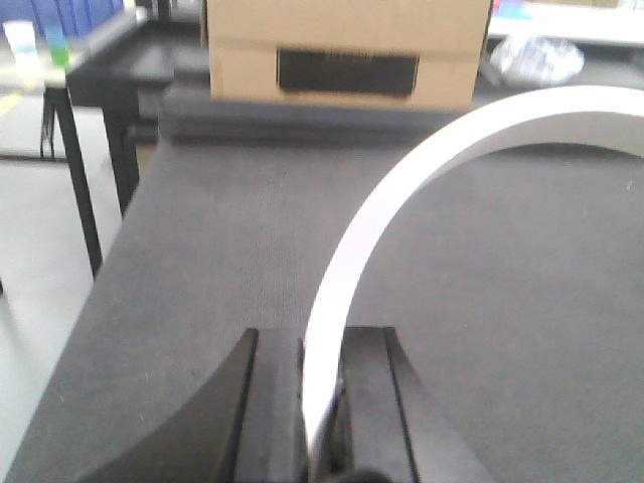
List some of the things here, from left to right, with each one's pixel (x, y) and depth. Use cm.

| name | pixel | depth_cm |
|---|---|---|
| white cup | [20, 34] | 129.6 |
| cardboard box | [390, 53] | 86.7 |
| clear plastic bag | [536, 61] | 159.0 |

